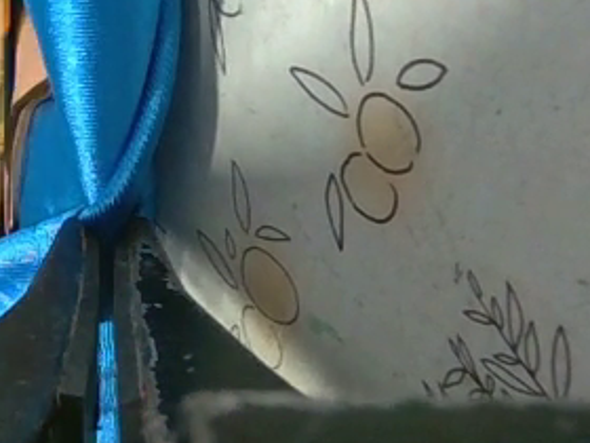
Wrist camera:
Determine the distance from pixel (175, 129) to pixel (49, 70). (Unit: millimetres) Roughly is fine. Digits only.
25
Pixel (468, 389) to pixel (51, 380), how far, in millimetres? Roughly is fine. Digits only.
48
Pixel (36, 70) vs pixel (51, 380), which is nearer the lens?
pixel (51, 380)
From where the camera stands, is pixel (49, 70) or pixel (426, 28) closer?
pixel (426, 28)
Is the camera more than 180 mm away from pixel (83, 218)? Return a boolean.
False
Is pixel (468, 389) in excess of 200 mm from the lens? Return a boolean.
False
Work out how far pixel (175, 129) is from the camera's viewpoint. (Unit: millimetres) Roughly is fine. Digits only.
141
